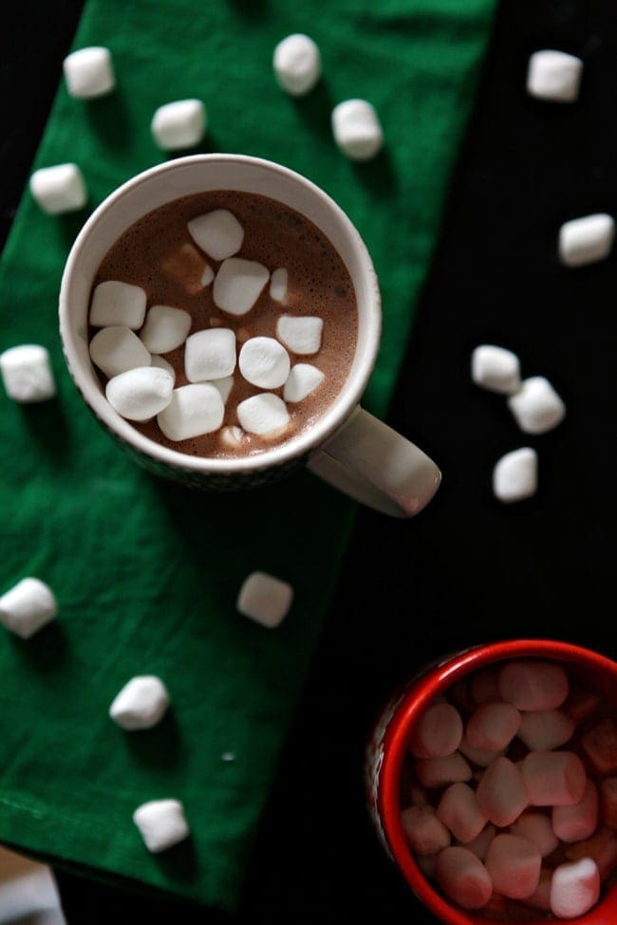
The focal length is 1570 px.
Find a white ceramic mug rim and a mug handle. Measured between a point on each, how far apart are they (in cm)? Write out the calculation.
White ceramic mug rim: pixel (207, 461), depth ≈ 40.1 cm
Mug handle: pixel (376, 466), depth ≈ 41.1 cm
Difference across the image ≈ 4.4 cm
Depth difference = 41.1 − 40.1 = 1.0 cm
Distance = √(difference across the image² + depth difference²) = √(4.4² + 1.0²) = 4.5 cm
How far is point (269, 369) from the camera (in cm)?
42.0
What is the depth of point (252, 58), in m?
0.48
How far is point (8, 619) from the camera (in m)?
0.47
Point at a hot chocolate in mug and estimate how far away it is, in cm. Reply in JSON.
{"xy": [336, 428], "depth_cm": 40.5}
